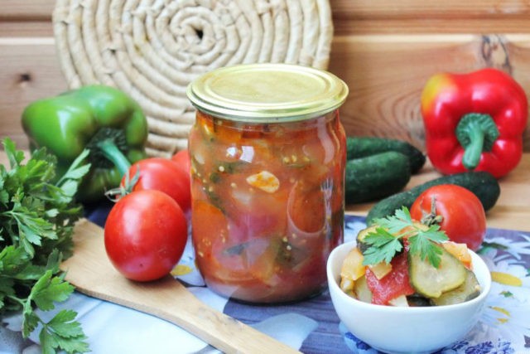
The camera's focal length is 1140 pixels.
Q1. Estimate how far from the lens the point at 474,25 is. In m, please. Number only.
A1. 0.80

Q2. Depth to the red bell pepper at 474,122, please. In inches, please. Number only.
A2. 30

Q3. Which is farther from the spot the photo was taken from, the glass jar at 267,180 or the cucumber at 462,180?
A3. cucumber

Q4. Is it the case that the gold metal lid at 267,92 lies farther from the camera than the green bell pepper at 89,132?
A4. no

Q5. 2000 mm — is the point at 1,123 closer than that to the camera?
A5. yes

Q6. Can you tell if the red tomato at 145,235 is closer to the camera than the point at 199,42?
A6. yes

